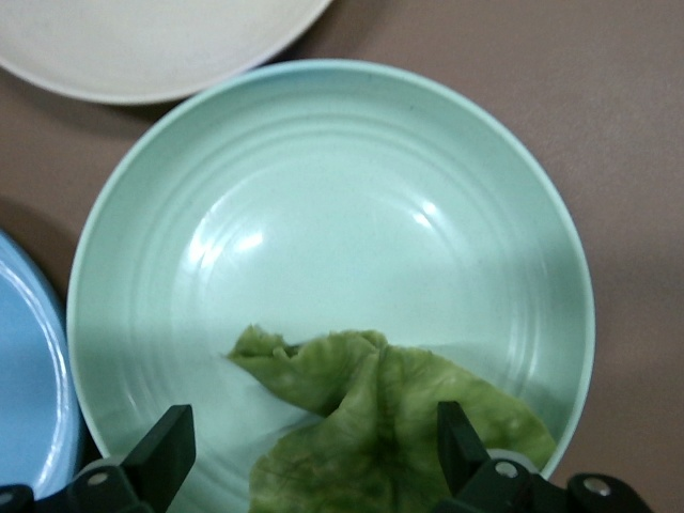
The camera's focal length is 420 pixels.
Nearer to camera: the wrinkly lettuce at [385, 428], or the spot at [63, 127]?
the wrinkly lettuce at [385, 428]
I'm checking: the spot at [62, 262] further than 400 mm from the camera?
no
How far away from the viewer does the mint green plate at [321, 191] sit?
17.1 cm
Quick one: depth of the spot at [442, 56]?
17.3 cm
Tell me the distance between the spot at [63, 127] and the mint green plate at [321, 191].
12.0 cm
